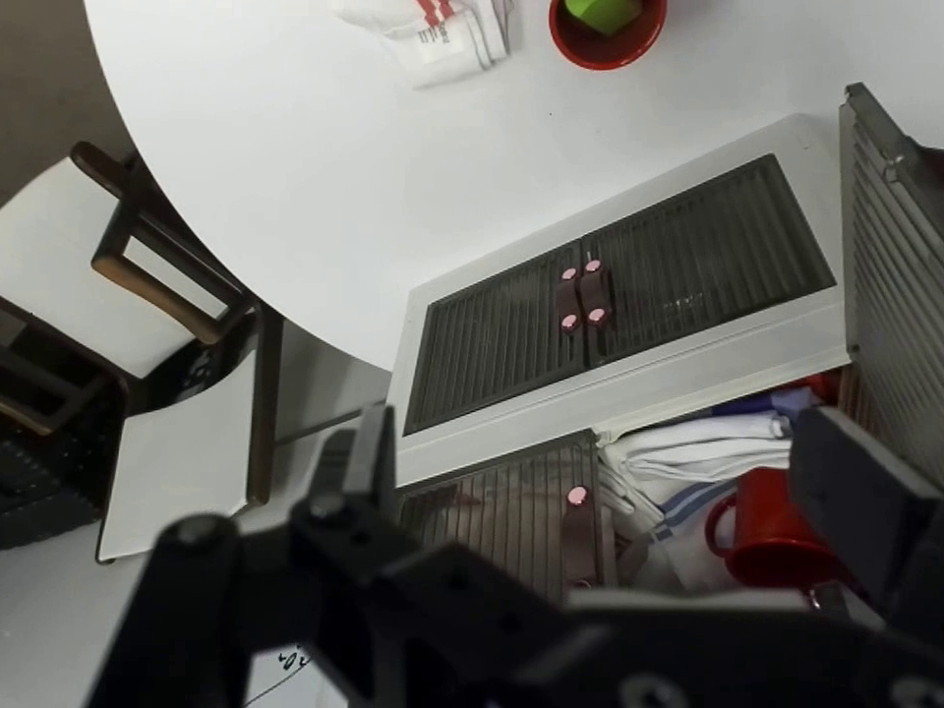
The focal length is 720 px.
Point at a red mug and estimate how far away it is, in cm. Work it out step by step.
Location: (772, 532)
Opposite edges: (738, 487), (795, 587)
Span in pixels = sqrt((795 - 738)**2 + (587 - 487)**2) = 115 px
Physical span ~ 8.6 cm
Distance from the camera = focal length * physical span / span in pixels = 720 * 8.6 / 115 = 53.8 cm
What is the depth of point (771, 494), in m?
0.529
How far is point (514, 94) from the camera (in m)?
0.770
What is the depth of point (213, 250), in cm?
95.7
